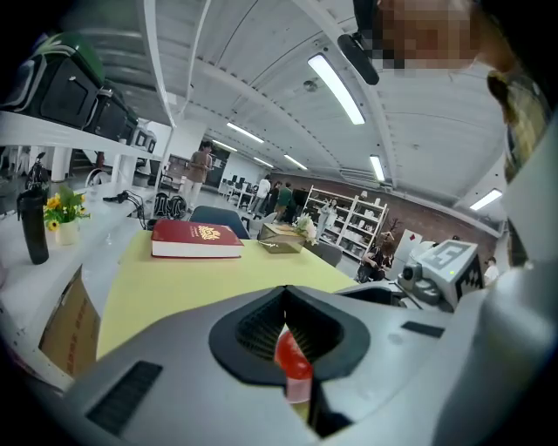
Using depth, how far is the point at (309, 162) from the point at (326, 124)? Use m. about 2.46 m
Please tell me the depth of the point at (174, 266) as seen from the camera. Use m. about 0.27 m
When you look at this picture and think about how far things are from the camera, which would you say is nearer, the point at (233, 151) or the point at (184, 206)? the point at (184, 206)
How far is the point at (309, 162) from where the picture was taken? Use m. about 4.86 m
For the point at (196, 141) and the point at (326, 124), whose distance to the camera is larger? the point at (196, 141)
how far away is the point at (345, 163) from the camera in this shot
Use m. about 3.92 m
